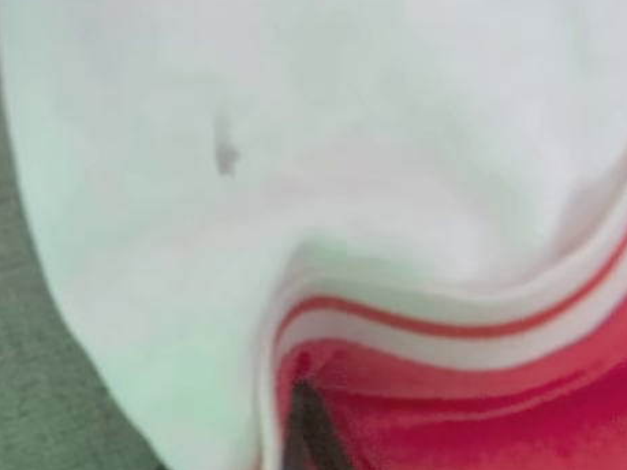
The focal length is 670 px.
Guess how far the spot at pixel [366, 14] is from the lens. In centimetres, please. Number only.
8.2

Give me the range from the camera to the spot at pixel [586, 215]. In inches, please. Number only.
3.5

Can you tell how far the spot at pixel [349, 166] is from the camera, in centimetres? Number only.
8.2

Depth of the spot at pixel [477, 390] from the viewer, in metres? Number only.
0.090

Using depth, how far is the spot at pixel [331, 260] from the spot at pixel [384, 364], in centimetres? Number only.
1.6

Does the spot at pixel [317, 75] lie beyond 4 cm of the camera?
yes

